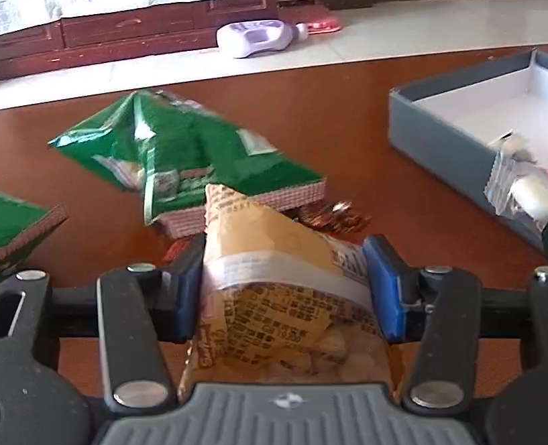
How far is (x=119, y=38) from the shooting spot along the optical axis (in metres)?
1.805

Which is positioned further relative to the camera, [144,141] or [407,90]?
[407,90]

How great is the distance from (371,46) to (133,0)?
947 mm

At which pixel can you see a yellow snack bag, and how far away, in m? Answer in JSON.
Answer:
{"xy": [284, 298], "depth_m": 0.111}

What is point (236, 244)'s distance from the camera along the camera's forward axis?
11.7 centimetres

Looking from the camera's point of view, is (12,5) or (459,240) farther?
(12,5)

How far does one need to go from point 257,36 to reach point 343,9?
77.2cm

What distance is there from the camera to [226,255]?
0.377 ft

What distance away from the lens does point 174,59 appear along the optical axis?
1.826m

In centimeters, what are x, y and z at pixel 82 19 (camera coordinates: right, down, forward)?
(-75.2, -76.0, 172.2)

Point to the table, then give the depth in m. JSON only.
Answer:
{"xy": [368, 155], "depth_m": 0.350}

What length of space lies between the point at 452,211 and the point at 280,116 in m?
0.175

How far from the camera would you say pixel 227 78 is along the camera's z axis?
483 millimetres

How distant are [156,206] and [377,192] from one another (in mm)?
151

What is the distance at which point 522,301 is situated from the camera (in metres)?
0.095

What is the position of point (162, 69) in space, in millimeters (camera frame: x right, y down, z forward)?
(-413, -552, 1744)

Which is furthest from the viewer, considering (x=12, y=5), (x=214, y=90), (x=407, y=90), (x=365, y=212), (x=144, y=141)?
(x=12, y=5)

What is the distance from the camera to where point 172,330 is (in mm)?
106

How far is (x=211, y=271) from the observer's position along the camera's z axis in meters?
0.114
